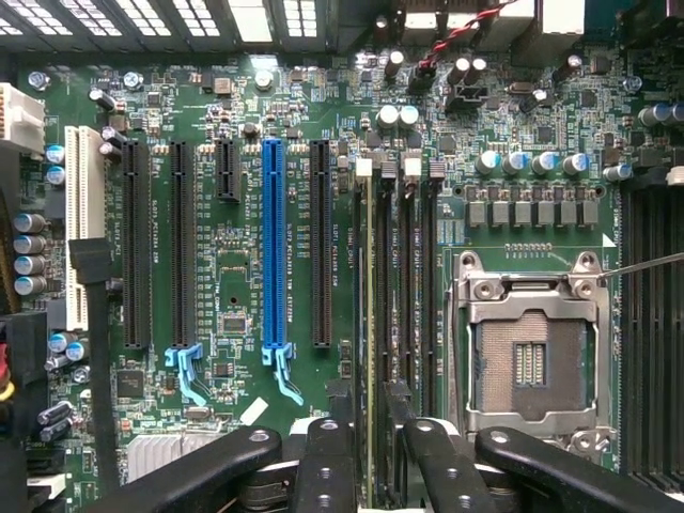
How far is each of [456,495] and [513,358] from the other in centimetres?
12.9

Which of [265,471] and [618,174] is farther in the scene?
[618,174]

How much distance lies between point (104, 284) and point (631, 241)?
0.23 meters

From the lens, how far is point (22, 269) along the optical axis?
180mm

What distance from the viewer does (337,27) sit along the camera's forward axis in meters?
0.18

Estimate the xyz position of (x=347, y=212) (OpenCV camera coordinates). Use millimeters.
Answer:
(3, -23, 191)

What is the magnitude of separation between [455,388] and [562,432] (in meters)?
0.05

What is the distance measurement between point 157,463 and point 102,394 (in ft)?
0.12

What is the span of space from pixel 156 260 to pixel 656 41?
0.25 m

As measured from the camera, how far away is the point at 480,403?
0.19 metres

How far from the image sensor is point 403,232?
18.9cm

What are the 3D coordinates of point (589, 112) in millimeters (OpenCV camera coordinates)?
(116, -70, 195)

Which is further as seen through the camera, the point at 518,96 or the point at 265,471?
the point at 518,96

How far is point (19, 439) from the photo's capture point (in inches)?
6.48

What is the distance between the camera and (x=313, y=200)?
186mm

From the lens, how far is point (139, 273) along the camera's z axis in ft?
0.60

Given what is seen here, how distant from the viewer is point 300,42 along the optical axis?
183 mm

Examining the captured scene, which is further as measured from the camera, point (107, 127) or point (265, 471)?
point (107, 127)

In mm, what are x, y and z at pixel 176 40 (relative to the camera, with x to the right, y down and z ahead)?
(-70, -95, 179)

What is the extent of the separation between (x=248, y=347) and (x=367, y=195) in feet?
0.29

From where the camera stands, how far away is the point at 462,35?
0.18 meters
